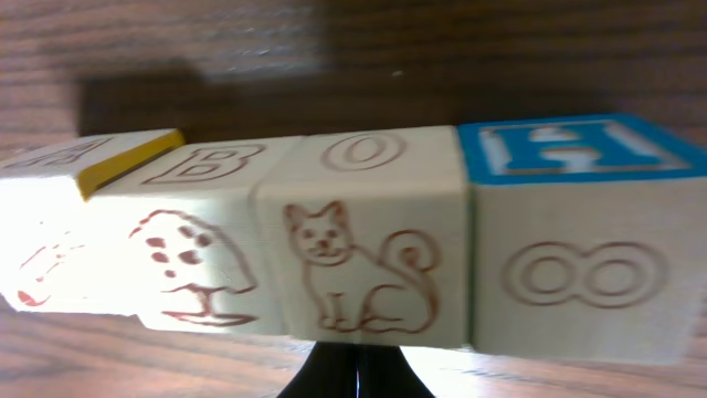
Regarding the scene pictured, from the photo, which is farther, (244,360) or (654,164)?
(244,360)

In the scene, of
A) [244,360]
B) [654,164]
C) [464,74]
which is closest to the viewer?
[654,164]

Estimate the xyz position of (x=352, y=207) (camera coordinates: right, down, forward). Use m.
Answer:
(0.000, 0.001, 0.047)

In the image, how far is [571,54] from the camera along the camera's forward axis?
0.202 ft

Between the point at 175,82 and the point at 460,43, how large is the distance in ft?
0.194

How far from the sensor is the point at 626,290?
0.047m

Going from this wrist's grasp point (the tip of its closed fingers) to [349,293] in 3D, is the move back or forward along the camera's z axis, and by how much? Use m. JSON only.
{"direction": "back", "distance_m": 0.041}

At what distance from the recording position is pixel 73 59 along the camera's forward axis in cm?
7.9

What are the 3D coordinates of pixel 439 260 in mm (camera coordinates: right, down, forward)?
(12, 8, 48)

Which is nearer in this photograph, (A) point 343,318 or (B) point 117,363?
(A) point 343,318

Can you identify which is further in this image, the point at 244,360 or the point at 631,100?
the point at 244,360

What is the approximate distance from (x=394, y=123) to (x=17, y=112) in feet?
0.304

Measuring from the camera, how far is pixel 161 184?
0.191 ft

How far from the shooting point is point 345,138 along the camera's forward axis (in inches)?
2.66

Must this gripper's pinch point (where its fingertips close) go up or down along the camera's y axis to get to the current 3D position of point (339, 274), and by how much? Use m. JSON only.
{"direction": "up", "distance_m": 0.024}

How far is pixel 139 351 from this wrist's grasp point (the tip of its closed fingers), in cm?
7.9

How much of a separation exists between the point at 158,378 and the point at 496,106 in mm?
139

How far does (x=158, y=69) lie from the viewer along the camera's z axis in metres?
0.076

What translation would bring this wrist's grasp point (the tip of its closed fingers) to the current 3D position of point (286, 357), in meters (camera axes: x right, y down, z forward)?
(-0.019, 0.014, 0.014)

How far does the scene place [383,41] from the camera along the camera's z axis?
0.216 feet

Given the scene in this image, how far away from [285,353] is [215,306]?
54 mm

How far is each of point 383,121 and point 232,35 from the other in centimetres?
3.4

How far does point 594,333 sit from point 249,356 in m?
0.096

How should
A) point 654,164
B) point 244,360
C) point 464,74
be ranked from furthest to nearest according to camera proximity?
1. point 244,360
2. point 464,74
3. point 654,164

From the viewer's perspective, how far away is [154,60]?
0.248 ft

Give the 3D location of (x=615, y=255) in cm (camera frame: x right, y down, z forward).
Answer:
(3.4, 0.7, 4.5)

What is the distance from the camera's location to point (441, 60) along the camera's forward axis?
6.6cm
